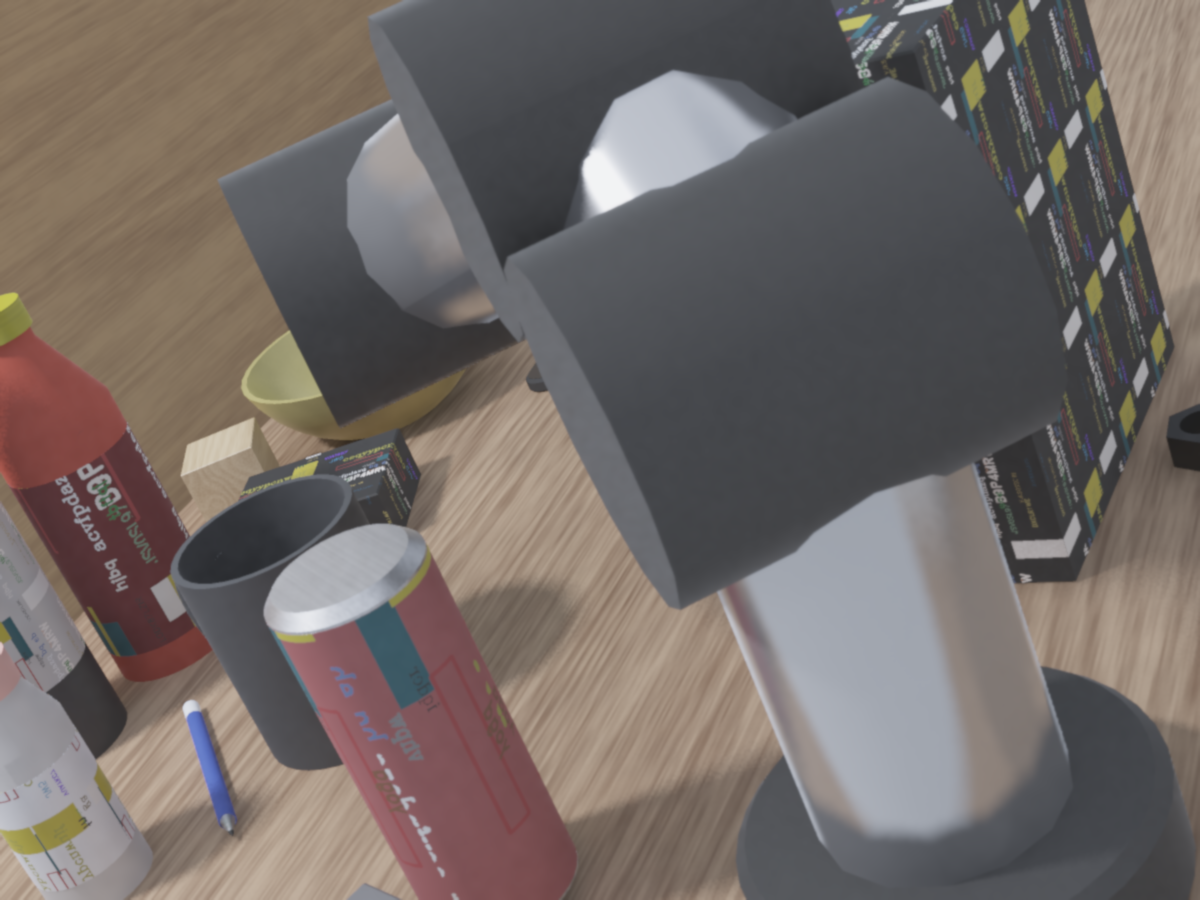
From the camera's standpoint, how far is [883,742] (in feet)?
1.48

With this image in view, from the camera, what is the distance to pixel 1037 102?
62.7 centimetres

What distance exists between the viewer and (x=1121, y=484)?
26.37 inches

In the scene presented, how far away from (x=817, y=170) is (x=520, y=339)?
4.36 inches

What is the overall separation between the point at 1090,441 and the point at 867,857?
0.23 meters

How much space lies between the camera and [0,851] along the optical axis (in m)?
0.74

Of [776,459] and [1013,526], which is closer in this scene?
[776,459]

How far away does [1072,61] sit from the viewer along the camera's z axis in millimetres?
661

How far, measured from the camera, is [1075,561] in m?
0.63

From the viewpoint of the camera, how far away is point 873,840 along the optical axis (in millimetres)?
472

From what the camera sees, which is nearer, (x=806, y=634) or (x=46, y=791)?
(x=806, y=634)

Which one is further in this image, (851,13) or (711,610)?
(711,610)

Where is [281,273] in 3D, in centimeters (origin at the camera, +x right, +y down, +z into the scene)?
(-10.2, -5.7, 57.7)

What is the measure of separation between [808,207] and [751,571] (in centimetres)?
8.7

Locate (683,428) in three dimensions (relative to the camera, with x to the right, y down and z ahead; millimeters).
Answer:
(18, -5, 392)

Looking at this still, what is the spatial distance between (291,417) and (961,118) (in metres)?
0.47

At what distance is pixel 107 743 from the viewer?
0.78 meters
